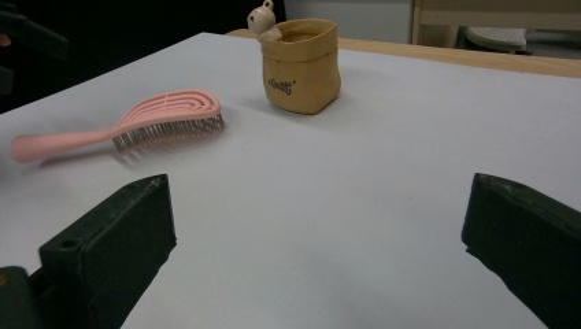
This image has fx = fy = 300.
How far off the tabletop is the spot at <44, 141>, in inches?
1.1 inches
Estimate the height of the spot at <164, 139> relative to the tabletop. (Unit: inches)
0.0 inches
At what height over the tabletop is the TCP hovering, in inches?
3.3 inches
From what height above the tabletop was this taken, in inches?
6.3 inches
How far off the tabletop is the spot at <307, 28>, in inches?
2.7 inches
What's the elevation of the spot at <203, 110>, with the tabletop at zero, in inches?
1.2 inches
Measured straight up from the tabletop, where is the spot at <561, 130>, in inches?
0.0 inches
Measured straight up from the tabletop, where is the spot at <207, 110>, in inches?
1.2 inches
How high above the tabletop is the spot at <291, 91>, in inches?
1.1 inches
